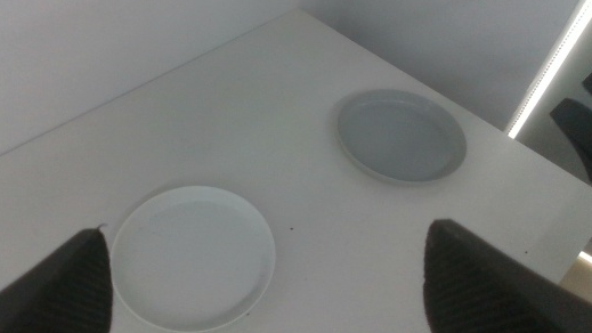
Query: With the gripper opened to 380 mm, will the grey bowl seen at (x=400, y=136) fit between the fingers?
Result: Yes
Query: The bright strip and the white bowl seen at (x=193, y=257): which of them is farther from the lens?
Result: bright strip
